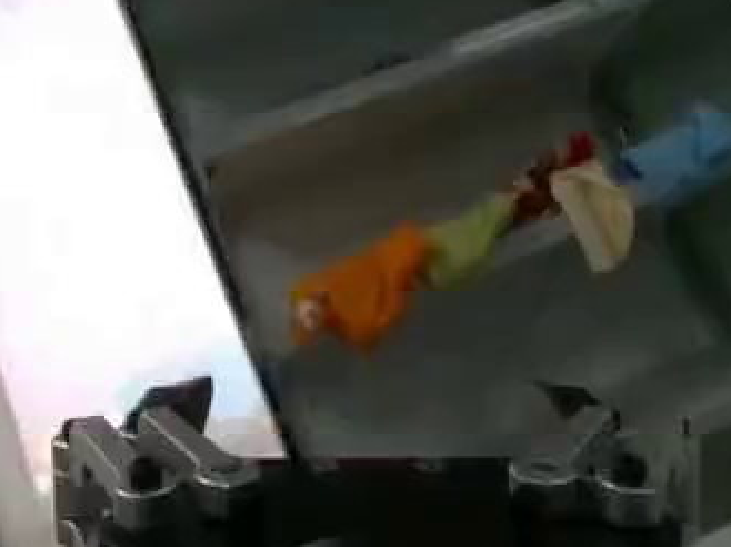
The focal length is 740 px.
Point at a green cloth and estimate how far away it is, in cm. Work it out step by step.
Pixel: (463, 236)
Endpoints: (429, 263), (510, 220)
Apparent size = sqrt((510 - 429)^2 + (263 - 220)^2) = 92 px
True size: about 14.0 cm
Depth = focal length * true size / apparent size = 740 * 14.0 / 92 = 112.6 cm
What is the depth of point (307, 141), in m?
1.329
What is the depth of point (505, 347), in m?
1.485
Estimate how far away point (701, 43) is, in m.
1.293
